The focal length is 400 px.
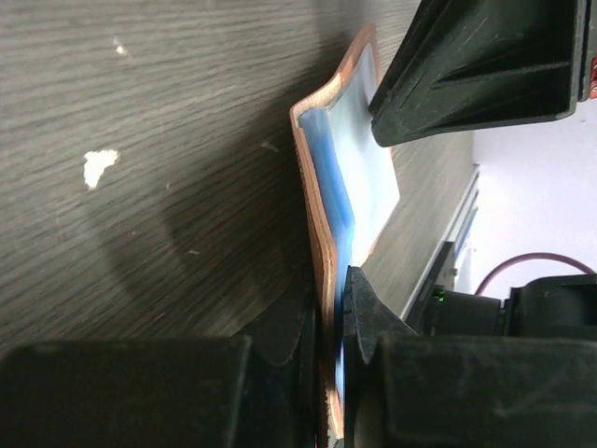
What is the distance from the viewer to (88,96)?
9.1cm

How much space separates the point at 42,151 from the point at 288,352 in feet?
0.207

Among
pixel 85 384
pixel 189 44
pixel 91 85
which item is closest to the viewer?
pixel 85 384

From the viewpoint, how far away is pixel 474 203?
0.580 meters

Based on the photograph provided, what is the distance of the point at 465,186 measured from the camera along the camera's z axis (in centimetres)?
51.1

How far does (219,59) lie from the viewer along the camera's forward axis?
0.402 ft

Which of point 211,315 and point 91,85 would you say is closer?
point 91,85

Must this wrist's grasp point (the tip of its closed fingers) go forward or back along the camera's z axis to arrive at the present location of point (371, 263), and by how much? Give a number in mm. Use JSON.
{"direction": "forward", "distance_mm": 98}

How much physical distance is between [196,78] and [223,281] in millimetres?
62

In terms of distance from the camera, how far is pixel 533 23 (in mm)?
135

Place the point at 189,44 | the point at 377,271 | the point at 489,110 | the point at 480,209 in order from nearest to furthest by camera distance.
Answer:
1. the point at 189,44
2. the point at 489,110
3. the point at 377,271
4. the point at 480,209

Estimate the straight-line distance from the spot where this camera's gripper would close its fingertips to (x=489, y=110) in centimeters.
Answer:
9.6

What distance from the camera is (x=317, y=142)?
129mm

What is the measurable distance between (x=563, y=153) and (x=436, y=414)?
1.972 feet

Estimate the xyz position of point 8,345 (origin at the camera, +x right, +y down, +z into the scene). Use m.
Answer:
(-0.056, 0.024, 0.083)

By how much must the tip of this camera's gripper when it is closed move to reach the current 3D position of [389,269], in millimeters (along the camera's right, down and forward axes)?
(52, 13, 128)

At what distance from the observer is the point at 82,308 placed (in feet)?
0.313

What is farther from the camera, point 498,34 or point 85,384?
point 498,34

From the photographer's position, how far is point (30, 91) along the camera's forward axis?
0.269 ft

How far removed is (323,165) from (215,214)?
0.120 feet

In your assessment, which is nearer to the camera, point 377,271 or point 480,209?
point 377,271

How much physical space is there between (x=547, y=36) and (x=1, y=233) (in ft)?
0.564

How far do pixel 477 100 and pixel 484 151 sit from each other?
0.453 meters

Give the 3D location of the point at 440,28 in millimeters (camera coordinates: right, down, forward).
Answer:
(52, -71, 142)

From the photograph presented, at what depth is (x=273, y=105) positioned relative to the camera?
0.147 meters

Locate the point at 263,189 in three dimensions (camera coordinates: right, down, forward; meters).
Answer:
(-0.012, -0.013, 0.147)

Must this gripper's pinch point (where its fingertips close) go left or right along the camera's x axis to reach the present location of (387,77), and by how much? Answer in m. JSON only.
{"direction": "right", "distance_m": 0.027}
